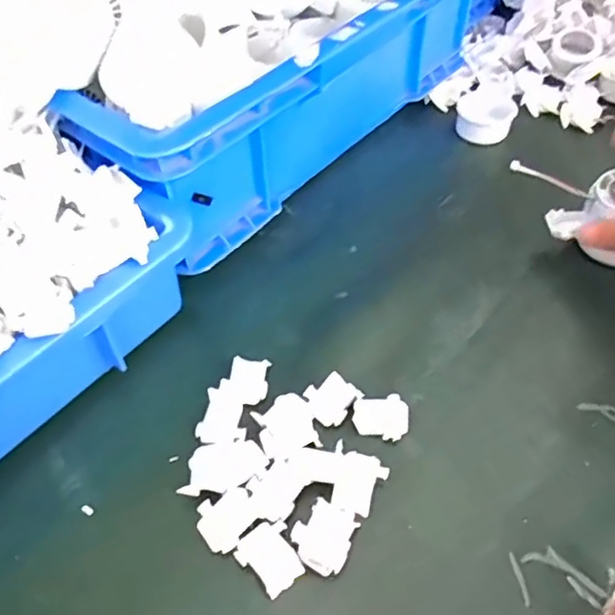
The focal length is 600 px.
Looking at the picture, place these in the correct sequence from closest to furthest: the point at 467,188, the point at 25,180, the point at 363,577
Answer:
the point at 363,577
the point at 25,180
the point at 467,188

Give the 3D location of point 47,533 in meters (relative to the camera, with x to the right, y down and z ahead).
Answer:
(-0.148, 0.128, 0.339)

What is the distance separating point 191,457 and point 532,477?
19.9 centimetres

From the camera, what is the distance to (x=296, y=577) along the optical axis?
1.027ft

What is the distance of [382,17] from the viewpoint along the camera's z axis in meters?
0.457

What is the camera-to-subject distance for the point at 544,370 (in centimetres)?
39.4

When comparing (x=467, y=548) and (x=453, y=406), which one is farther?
(x=453, y=406)

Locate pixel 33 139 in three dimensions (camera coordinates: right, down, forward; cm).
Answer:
(-17.2, -10.6, 37.5)

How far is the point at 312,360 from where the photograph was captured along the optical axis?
39.6 centimetres

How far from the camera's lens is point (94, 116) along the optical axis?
1.248 ft

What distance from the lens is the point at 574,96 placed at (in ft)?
1.906

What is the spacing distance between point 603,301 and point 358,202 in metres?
0.207

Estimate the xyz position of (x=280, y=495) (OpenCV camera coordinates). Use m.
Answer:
(-0.015, 0.106, 0.336)

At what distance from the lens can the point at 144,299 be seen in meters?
0.383

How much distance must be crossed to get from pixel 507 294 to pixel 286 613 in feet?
0.876

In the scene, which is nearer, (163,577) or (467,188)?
(163,577)

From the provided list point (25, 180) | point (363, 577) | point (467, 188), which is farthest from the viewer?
point (467, 188)

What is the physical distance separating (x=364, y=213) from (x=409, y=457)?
22.7cm

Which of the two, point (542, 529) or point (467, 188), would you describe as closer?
point (542, 529)

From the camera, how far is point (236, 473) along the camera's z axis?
0.346 metres

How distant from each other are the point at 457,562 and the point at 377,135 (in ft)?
1.301

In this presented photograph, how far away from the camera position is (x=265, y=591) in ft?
1.003

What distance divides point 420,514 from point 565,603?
81 millimetres
